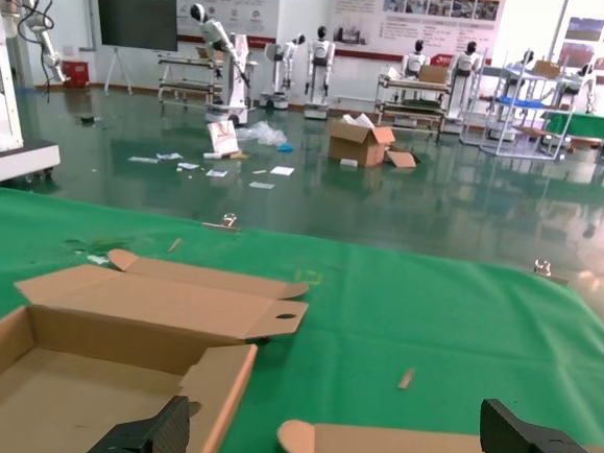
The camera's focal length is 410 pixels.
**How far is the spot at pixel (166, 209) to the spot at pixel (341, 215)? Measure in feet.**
4.0 feet.

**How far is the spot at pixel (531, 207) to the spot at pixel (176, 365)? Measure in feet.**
12.1 feet.

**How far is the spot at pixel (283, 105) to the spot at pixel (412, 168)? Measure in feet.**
8.2 feet.

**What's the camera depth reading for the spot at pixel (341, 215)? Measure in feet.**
9.8 feet.

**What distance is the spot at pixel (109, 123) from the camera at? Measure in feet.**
15.5 feet.

